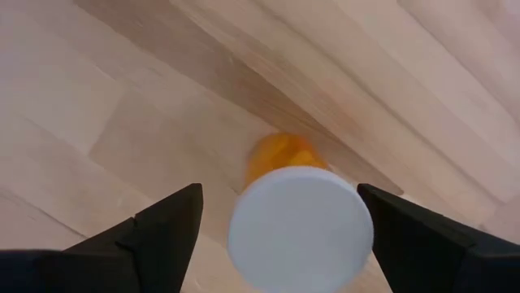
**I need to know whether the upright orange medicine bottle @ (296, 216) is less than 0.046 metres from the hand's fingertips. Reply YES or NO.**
YES.

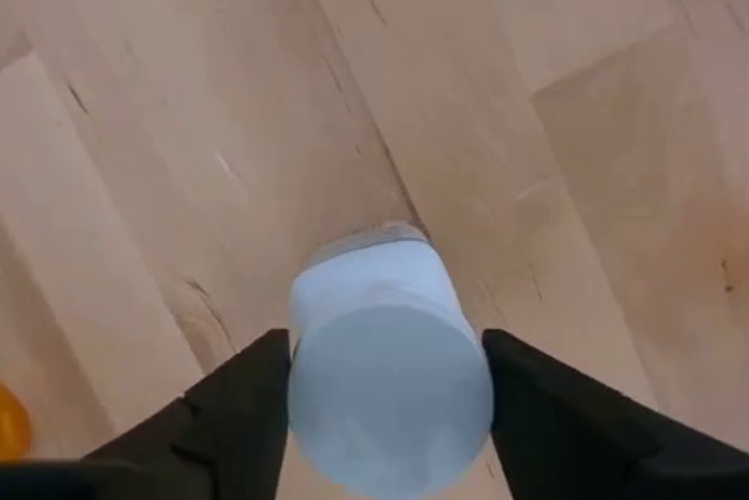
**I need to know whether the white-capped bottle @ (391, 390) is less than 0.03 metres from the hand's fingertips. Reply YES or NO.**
YES.

